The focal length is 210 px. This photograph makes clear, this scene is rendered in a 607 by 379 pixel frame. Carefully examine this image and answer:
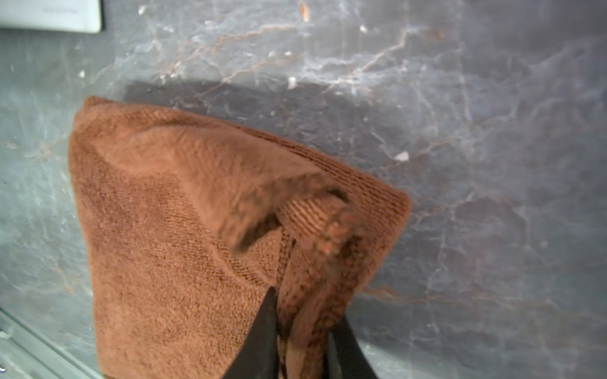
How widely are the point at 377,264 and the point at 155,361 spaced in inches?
5.87

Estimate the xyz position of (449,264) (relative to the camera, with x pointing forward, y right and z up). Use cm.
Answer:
(8.5, 6.0, -3.0)

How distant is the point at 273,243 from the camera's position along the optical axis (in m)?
0.10

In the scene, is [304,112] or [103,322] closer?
[304,112]

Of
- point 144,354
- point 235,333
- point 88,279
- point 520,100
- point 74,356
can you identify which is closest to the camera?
point 520,100

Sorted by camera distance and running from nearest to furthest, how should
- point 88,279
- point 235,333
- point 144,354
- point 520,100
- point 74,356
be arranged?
1. point 520,100
2. point 235,333
3. point 144,354
4. point 88,279
5. point 74,356

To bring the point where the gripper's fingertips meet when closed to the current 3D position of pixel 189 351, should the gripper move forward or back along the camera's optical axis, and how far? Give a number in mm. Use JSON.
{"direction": "forward", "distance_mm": 27}

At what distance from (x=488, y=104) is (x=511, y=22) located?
0.02m

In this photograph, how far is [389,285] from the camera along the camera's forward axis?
93 mm

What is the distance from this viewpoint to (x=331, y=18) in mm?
84

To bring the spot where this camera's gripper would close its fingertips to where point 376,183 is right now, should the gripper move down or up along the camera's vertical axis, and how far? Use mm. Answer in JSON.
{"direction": "up", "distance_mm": 51}

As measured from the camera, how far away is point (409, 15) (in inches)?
2.99

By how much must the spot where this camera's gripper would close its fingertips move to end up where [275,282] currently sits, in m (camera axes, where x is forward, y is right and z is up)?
(0.005, -0.012, 0.008)

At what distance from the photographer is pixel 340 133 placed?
3.53 inches

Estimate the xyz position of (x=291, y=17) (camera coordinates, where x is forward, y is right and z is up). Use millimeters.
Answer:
(88, -3, 65)

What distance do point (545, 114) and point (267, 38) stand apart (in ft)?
0.34

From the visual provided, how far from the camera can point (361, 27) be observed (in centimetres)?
8.1

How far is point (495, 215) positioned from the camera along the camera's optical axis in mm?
78

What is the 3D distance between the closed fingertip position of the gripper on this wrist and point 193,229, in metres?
0.07

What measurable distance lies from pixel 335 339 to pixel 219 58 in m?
0.12

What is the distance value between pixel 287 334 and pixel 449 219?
0.240 ft

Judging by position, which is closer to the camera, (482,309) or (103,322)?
(482,309)

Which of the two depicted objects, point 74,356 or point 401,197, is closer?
point 401,197

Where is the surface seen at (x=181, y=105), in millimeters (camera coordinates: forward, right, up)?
(111, -61, 39)

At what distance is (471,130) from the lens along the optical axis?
7.6cm

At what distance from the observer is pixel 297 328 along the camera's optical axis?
0.07 meters

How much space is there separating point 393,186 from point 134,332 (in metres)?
0.17
